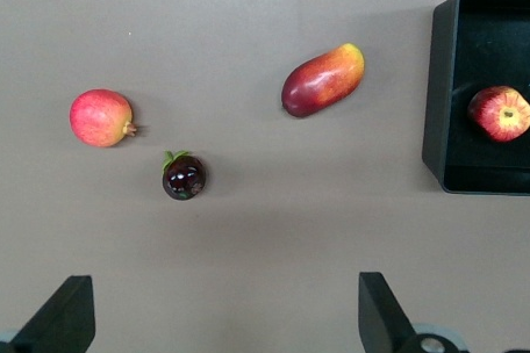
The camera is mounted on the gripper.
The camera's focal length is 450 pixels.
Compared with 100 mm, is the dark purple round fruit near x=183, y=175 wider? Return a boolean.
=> False
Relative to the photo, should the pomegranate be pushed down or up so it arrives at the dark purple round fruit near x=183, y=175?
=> Down.
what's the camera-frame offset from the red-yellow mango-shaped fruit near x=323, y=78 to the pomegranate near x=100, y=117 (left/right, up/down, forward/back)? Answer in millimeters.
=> 281 mm left; 49 mm down; 6 mm forward.
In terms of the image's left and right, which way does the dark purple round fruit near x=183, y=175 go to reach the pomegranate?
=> Left.
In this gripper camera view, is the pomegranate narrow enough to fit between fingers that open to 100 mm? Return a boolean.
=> True
